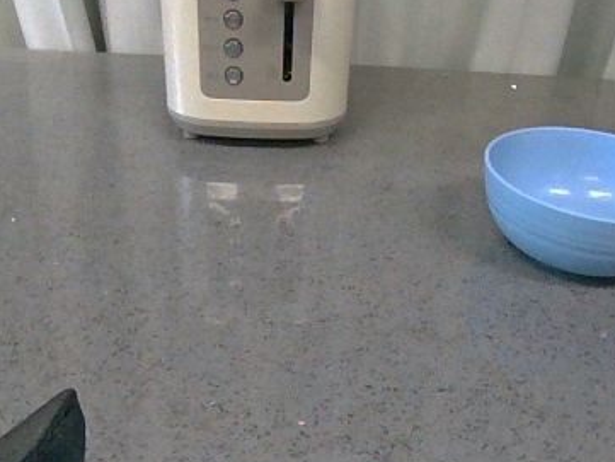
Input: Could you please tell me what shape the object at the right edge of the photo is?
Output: It is round, with a curved, hollow form that is open at the top.
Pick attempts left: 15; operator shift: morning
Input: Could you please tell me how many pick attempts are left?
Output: There are 15 pick attempts left.
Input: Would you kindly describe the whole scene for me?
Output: A speckled grey surface fills most of the view, with a cream and grey toaster standing at the back and a light blue bowl on the right. Pale, curtain-like folds can be seen behind the surface. A dark piece, likely part of the gripper, shows in the lower left corner.
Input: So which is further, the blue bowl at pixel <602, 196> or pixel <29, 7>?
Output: Pixel <29, 7>.
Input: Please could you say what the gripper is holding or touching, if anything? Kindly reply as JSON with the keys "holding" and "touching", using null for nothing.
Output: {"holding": null, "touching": null}
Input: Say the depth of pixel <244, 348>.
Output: 33.6 cm.
